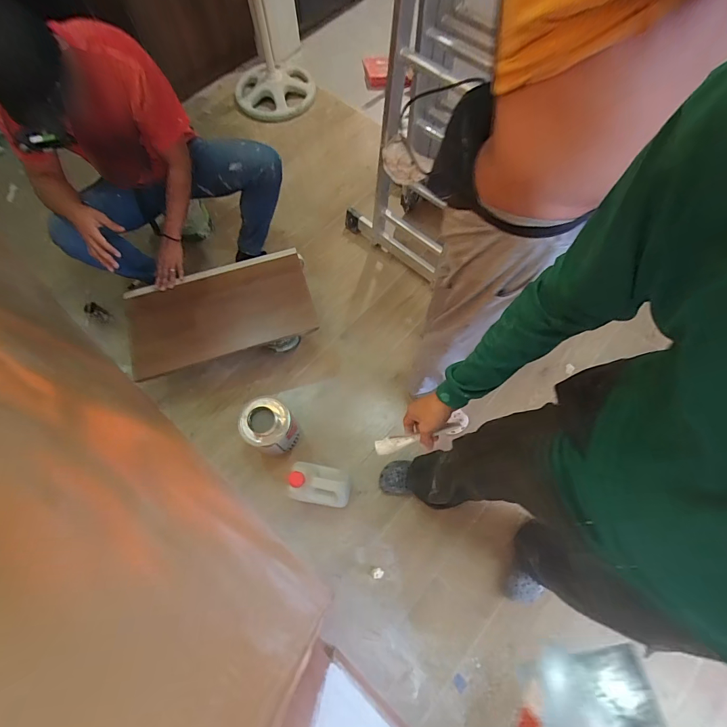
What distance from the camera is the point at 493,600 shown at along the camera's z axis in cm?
113.4

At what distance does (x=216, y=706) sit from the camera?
17.82 inches

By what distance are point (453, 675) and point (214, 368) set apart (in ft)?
4.087

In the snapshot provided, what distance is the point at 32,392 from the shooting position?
791 mm

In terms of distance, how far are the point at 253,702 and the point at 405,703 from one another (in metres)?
0.797

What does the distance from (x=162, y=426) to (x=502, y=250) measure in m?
1.205

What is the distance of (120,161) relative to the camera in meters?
1.102

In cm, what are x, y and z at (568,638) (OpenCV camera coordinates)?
(57.6, 77.5, 107.7)

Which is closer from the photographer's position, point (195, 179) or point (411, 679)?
point (411, 679)

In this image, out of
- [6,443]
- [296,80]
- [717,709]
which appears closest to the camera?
[6,443]

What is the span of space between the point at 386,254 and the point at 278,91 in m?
0.938

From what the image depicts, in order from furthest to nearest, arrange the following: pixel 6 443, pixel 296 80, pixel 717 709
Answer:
pixel 296 80 > pixel 717 709 > pixel 6 443

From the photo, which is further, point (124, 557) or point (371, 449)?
point (371, 449)

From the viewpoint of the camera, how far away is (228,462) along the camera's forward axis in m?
1.330

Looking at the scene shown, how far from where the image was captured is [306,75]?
6.010 ft

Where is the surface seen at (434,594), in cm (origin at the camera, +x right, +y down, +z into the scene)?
(21.4, 70.0, 115.8)

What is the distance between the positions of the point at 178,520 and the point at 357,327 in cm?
93.2

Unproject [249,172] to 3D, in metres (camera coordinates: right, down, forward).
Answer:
(-0.354, -0.593, 1.186)

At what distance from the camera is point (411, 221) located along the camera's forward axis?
159.3 centimetres

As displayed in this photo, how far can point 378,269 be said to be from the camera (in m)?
1.589

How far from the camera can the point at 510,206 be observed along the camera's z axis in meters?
0.579

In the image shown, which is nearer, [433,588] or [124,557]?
[124,557]

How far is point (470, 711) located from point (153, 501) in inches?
41.07
